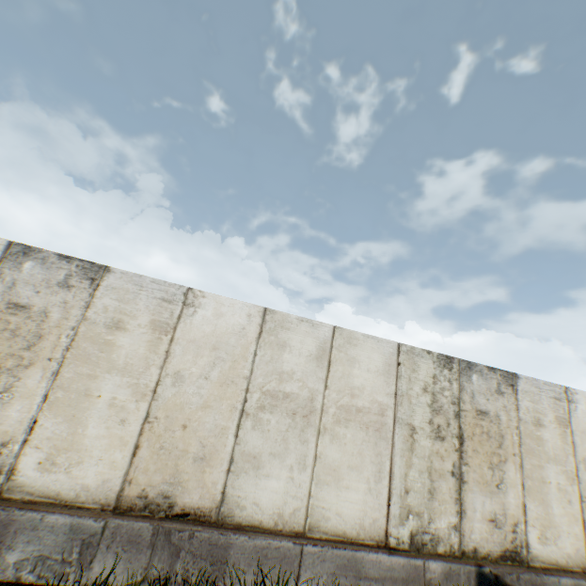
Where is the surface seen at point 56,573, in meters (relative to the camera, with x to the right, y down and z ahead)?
(-2.59, 3.08, 3.34)

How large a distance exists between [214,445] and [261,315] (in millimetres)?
1929

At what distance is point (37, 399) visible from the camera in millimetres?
3776

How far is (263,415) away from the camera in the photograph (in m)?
4.38

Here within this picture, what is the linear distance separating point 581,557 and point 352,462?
428 cm

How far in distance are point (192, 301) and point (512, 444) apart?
19.5ft

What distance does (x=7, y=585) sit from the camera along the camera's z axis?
339cm

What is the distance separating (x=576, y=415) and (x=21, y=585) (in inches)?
349

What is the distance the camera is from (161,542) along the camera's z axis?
3.64 meters

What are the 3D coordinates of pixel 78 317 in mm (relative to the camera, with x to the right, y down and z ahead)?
(-2948, 345, 4153)

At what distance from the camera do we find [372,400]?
4853mm

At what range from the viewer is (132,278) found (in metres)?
4.48

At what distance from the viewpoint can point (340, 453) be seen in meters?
4.49

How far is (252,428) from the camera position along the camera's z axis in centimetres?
429

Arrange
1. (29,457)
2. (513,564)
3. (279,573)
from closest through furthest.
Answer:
1. (29,457)
2. (279,573)
3. (513,564)

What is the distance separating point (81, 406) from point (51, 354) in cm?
80

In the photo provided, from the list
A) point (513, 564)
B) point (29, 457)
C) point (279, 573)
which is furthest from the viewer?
point (513, 564)

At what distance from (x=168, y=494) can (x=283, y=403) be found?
1.81 meters

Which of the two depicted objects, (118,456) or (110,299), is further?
(110,299)

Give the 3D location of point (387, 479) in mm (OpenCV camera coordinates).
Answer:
(1414, 2811, 4546)

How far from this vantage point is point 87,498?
11.9 feet

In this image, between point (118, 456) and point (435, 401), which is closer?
point (118, 456)

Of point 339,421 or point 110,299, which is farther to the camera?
point 339,421
